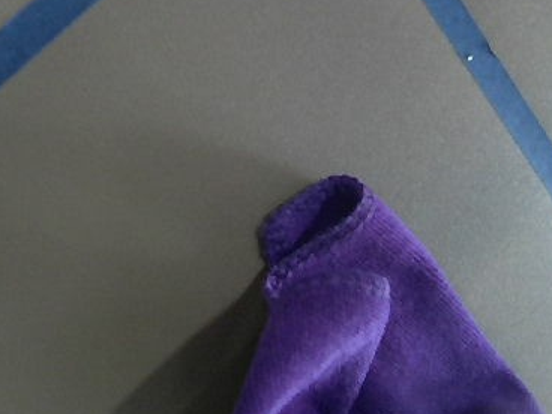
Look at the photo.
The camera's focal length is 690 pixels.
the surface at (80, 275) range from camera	176 millimetres
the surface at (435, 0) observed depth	201 millimetres
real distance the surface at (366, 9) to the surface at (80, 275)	106 millimetres
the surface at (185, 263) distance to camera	187 millimetres
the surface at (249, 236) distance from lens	194 millimetres
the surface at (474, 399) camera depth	214 millimetres
